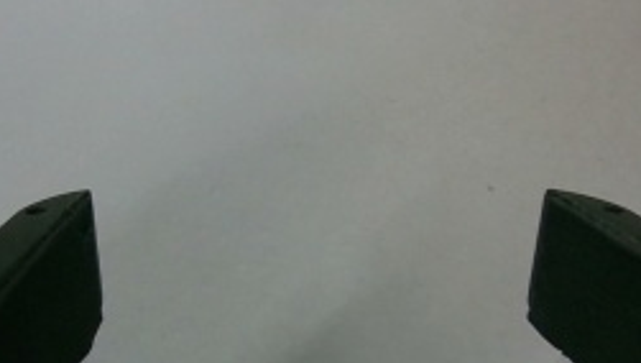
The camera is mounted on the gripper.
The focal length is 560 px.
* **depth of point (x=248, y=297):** 6 inches
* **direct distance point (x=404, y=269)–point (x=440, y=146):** 2 inches
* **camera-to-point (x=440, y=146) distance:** 8 inches
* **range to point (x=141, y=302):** 6 inches
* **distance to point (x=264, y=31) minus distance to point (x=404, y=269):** 2 inches
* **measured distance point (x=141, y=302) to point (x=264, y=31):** 5 inches
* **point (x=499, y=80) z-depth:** 8 inches
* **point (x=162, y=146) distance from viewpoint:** 8 inches
